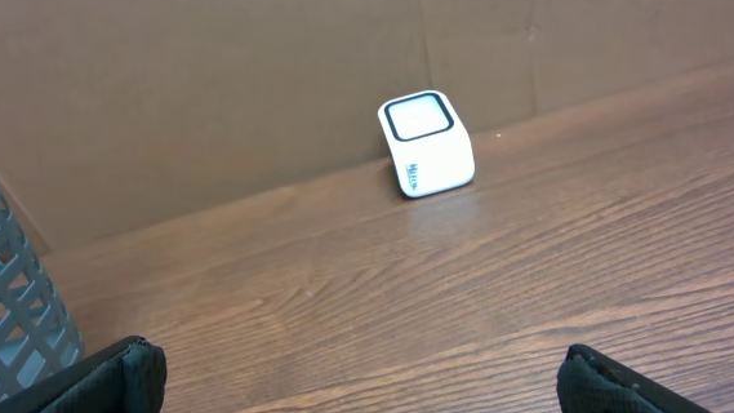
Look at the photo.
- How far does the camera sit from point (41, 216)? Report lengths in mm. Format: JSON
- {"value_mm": 631}
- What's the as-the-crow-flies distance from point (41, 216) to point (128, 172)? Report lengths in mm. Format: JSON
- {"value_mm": 164}
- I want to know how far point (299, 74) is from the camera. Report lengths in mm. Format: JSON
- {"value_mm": 573}
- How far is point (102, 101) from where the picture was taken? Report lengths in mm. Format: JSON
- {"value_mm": 563}
